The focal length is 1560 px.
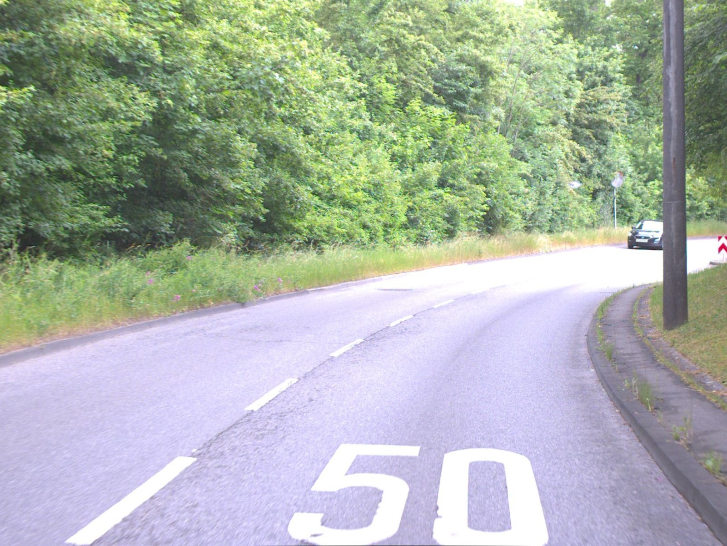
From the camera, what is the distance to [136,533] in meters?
8.35

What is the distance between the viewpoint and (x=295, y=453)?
456 inches

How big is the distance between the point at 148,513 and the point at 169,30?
1926cm

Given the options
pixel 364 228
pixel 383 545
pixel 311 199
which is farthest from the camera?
pixel 364 228

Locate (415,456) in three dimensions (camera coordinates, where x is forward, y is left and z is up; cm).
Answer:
(1144, -39, -134)

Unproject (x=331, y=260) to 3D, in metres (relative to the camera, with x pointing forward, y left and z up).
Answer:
(40.58, 0.85, 0.33)

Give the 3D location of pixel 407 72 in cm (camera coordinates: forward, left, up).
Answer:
(5481, -156, 701)

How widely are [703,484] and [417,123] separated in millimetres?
45228

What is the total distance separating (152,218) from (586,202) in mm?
44084

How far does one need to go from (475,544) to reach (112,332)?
13838 millimetres

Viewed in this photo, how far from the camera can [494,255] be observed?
187 feet

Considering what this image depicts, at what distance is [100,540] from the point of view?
317 inches

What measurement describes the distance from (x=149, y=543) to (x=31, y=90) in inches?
577

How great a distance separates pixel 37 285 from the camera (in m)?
21.7

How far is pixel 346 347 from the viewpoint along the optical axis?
72.4ft

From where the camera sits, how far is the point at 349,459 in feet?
36.9

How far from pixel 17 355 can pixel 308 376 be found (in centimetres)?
330

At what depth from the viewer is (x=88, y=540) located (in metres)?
8.03

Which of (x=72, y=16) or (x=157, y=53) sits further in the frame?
(x=157, y=53)

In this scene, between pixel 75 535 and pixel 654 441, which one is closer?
pixel 75 535

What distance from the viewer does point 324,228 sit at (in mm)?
43839

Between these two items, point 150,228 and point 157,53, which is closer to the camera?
point 157,53

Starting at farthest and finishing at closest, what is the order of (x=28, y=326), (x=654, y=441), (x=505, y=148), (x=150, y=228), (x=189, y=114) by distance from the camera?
(x=505, y=148), (x=150, y=228), (x=189, y=114), (x=28, y=326), (x=654, y=441)
